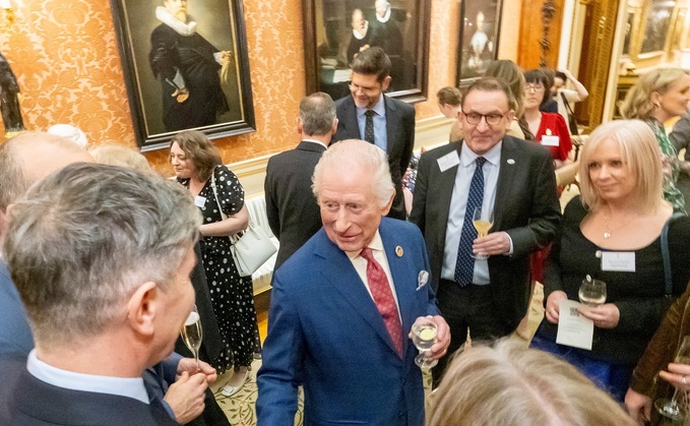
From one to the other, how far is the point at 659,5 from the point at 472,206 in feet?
33.4

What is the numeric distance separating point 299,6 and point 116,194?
3.98m

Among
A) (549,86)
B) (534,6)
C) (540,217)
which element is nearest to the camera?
(540,217)

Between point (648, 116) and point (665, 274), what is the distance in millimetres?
2060

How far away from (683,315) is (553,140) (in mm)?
2374

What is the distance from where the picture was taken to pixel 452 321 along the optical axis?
2449mm

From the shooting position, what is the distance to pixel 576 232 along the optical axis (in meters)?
2.00

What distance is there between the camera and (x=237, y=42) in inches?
152

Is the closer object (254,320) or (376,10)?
(254,320)

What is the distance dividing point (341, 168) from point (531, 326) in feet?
9.90

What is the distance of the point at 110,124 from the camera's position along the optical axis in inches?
136

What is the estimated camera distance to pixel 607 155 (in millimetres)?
1864

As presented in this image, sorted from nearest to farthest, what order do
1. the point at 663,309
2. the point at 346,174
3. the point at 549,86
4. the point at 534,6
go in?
the point at 346,174 < the point at 663,309 < the point at 549,86 < the point at 534,6

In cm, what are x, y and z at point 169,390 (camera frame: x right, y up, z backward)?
(-55, -56, -144)

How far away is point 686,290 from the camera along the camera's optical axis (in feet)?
5.31

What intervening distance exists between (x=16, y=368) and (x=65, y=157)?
693 mm

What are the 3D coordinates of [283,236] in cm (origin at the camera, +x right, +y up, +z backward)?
(-40, -15, -297)

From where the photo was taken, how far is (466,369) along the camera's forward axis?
0.82 meters

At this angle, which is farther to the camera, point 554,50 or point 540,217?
point 554,50

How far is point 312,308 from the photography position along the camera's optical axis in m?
1.49

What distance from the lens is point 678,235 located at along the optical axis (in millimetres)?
1769

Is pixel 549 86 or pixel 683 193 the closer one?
pixel 683 193

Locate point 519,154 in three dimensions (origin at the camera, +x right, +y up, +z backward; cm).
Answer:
(87, 29, -229)
